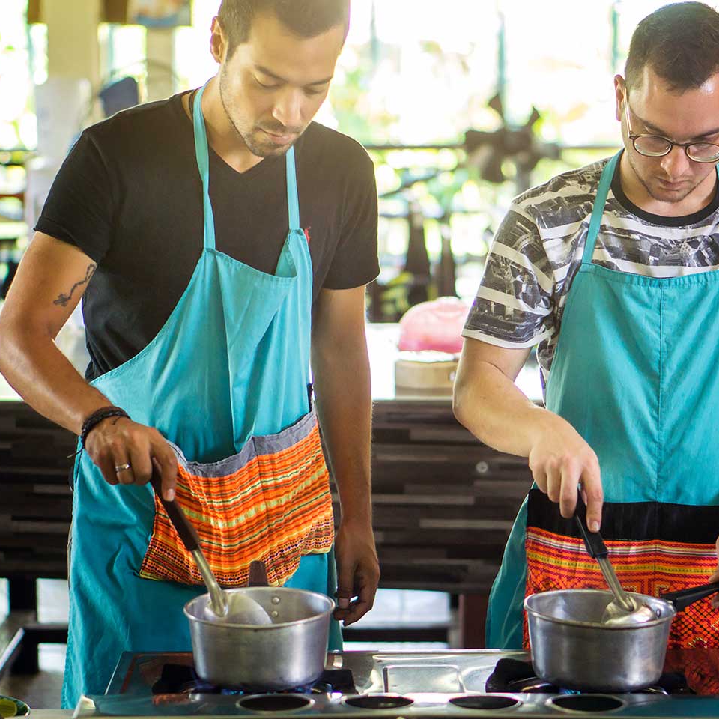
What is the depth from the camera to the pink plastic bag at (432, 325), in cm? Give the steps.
Edge pixels: (399, 322), (465, 322)
Actual size across the line of sight ≈ 16.3 cm
Apparent size = 465 − 399 = 66 px
Focal length ≈ 1260 px
Depth = focal length × actual size ÷ apparent size = 1260 × 16.3 ÷ 66 = 311.2 cm
